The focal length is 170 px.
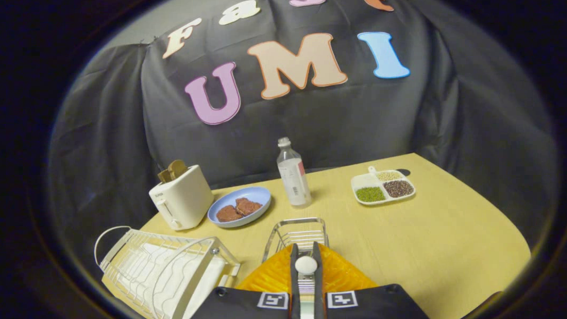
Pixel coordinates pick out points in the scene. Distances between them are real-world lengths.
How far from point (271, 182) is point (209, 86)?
0.611 metres

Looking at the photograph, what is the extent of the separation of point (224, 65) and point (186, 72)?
0.255 m

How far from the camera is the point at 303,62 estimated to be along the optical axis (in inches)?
24.64

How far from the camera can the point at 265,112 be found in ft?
2.368

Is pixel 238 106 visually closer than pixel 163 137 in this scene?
Yes

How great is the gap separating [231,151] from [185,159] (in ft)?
1.012

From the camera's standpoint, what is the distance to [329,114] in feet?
2.180

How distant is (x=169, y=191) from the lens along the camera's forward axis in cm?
42.1

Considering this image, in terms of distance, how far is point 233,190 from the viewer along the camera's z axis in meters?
0.682

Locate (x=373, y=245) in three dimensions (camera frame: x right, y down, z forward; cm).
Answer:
(15.7, 17.4, 24.4)

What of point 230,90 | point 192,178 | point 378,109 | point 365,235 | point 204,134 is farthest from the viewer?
point 204,134

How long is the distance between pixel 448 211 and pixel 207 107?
98.6cm

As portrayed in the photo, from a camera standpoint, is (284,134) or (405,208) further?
(284,134)

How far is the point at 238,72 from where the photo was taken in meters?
0.687

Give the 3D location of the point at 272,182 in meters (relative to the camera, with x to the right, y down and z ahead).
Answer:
(-0.043, 0.096, 0.651)

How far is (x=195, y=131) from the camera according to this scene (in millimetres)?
805

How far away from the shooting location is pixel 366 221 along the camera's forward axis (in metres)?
0.311

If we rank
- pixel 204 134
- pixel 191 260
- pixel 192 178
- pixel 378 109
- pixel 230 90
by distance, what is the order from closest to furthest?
1. pixel 191 260
2. pixel 192 178
3. pixel 378 109
4. pixel 230 90
5. pixel 204 134

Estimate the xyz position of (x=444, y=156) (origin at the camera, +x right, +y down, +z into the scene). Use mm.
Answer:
(700, -45, 523)

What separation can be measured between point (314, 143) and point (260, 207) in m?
0.391

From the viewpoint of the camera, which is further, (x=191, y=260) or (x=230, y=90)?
(x=230, y=90)

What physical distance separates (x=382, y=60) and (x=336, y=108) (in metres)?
0.340

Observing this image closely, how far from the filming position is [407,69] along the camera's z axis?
1.666 feet
